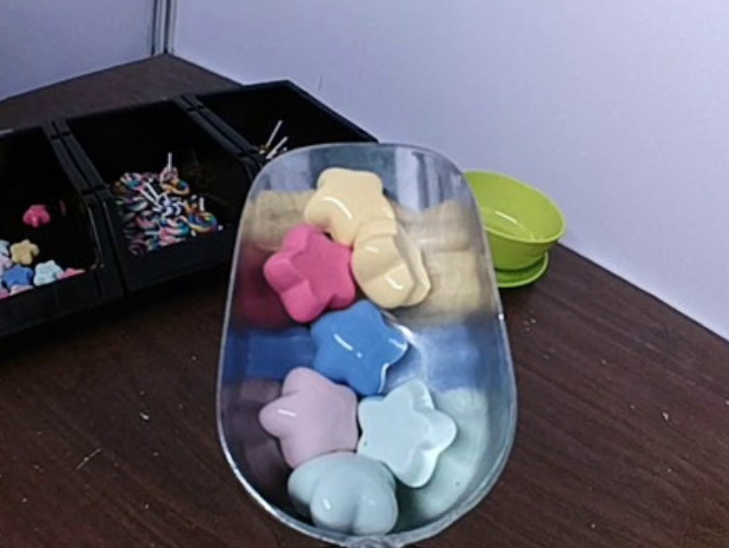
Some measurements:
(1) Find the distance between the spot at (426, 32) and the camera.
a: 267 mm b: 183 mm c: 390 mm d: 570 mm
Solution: d: 570 mm
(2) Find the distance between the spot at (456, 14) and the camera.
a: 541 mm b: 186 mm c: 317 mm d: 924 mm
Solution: a: 541 mm
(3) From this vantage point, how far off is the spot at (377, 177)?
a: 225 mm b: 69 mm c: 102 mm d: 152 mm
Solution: d: 152 mm
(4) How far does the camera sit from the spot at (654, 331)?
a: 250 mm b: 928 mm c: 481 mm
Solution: c: 481 mm
